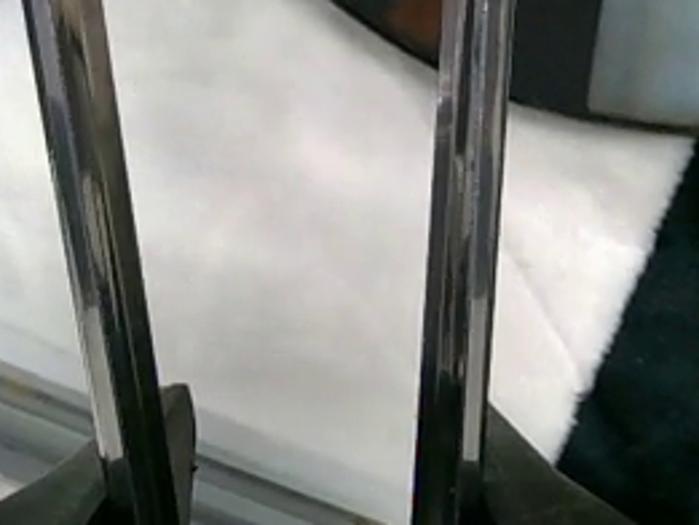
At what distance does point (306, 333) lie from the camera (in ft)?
0.812

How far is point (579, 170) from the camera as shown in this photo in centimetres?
22.1

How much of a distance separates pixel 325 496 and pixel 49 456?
7.9cm

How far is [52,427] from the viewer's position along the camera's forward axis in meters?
0.285

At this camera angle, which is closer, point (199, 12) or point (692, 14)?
point (692, 14)

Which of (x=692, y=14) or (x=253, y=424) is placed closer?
(x=692, y=14)

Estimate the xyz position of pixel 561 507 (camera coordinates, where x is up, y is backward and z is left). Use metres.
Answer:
(-0.022, -0.096, -0.019)

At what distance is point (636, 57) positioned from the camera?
0.198 metres

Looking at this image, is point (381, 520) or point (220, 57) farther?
point (381, 520)

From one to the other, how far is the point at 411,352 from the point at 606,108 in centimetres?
7.4

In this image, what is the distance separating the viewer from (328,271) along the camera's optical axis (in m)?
0.241

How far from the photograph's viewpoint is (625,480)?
24.2cm

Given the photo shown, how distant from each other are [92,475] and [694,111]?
0.136 metres

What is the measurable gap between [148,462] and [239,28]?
0.447 feet

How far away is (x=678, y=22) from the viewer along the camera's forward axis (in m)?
0.197

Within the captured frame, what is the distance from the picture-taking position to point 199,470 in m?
0.276

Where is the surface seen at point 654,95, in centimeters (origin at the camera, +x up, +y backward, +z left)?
(3.1, -19.7, -5.7)

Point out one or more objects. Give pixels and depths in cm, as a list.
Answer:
- dark-rimmed plate (668, 49): 19.7 cm
